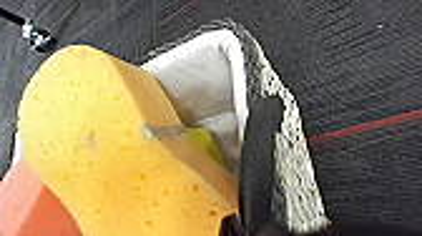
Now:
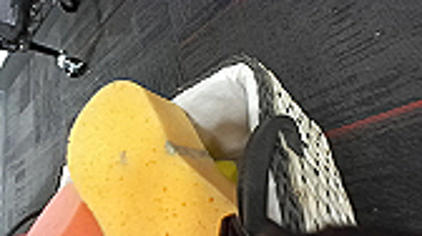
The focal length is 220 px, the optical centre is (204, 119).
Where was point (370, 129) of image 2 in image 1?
[360, 138]
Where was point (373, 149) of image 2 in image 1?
[360, 163]
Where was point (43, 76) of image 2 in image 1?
[12, 50]
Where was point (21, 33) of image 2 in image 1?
out of view
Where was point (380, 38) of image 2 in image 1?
[383, 32]
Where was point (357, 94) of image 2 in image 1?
[349, 95]
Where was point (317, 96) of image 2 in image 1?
[302, 94]
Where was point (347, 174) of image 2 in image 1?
[327, 190]
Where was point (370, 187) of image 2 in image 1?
[353, 209]
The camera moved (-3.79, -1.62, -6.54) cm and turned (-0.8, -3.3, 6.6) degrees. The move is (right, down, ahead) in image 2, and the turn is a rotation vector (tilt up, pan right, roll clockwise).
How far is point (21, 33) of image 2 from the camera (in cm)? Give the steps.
Match in image 1: out of view, so can't triangulate
Depth: about 60.0 cm
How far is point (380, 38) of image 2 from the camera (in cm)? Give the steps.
Match in image 1: (383, 32)
Lens distortion: small
Corrected for the turn = (383, 32) rotated by (0.8, 3.3, -6.6) degrees = (394, 2)
Disparity in y = 2 - 38 = -36 px
Pixels from centre = 2 - 119 = -117 px
Depth = (focal length * move down - pixels from centre * move ahead) / disparity = (220 * (-1.62) - (-117) * (-6.54)) / (-36) = (-356.4 - 765.18) / (-36) = -1121.58 / (-36) = 31.2 cm
